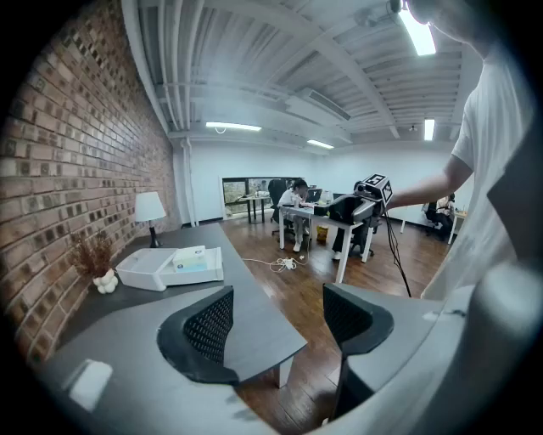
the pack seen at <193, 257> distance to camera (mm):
438
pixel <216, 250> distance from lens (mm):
569
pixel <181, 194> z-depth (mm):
3247
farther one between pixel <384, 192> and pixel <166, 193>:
pixel <166, 193>
